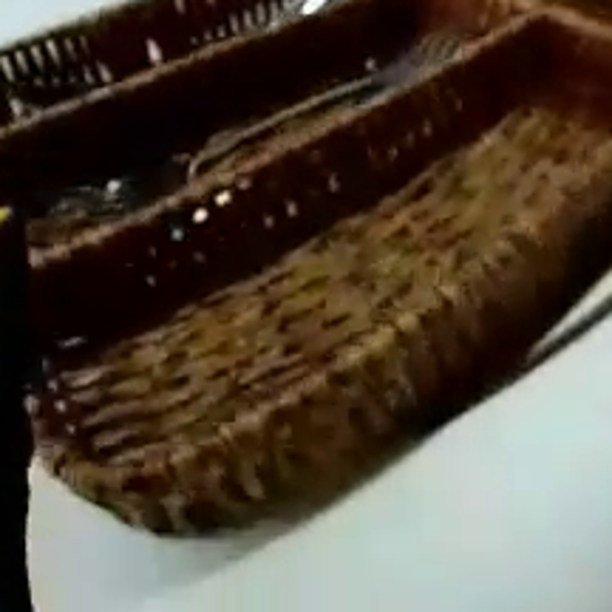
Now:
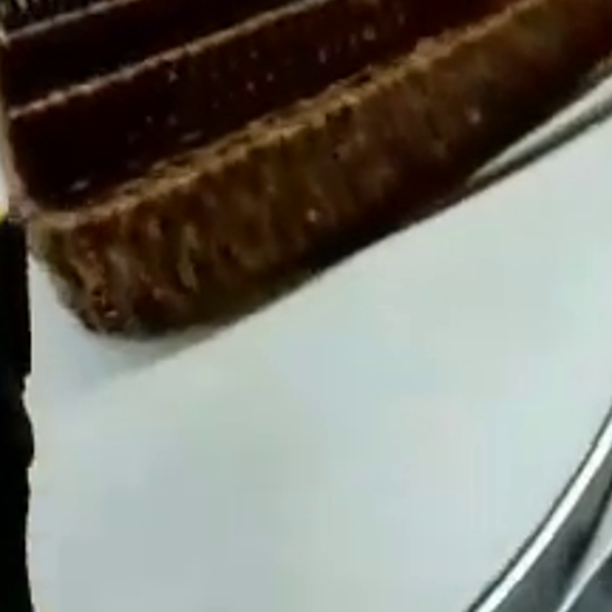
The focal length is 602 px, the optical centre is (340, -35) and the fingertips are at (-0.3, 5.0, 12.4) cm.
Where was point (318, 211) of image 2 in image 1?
[398, 393]
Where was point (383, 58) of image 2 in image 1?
[445, 163]
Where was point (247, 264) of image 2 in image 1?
[317, 460]
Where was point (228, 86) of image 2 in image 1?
[266, 210]
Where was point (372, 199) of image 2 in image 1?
[456, 369]
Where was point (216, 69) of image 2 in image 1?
[251, 194]
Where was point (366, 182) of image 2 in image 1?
[455, 356]
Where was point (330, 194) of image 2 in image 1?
[413, 375]
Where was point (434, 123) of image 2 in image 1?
[533, 283]
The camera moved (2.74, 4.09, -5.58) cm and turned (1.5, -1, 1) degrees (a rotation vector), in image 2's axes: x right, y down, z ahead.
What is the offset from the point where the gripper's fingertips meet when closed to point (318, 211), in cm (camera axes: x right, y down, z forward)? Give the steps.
In image 1: (398, 393)
Lens distortion: too large to triangulate
Estimated depth ≈ 18.4 cm
Right of the camera ≈ -0.7 cm
Down from the camera ≈ 8.0 cm
Offset = (right, down, depth) - fingertips = (-0.7, 8.0, 18.4) - (-0.3, 5.0, 12.4) = (-0.4, 3.0, 6.0) cm
Would the fingertips close on that exact spot? no
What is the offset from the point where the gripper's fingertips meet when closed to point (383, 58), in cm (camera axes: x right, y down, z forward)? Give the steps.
In image 1: (445, 163)
Lens distortion: small
With the camera's turn undone = (445, 163) rotated by (-1.5, 1, -1) degrees = (460, 179)
Disparity in y = 179 - 58 = 121 px
Pixels from centre = 179 - (-35) = 214 px
Depth = (focal length * move down - pixels from centre * move ahead) / disparity = (602 * 4.09 - 214 * (-5.58)) / 121 = (2462.18 - (-1194.12)) / 121 = 3656.3 / 121 = 30.2 cm
Right of the camera = (x - centre x) * depth / focal length = (383 - 340) * 30.2 / 602 = 2.2 cm
Down from the camera = (y - centre y) * depth / focal length = (58 - (-35)) * 30.2 / 602 = 4.7 cm
Offset = (right, down, depth) - fingertips = (2.2, 4.7, 30.2) - (-0.3, 5.0, 12.4) = (2.5, -0.3, 17.8) cm
Would the fingertips close on that exact spot? no
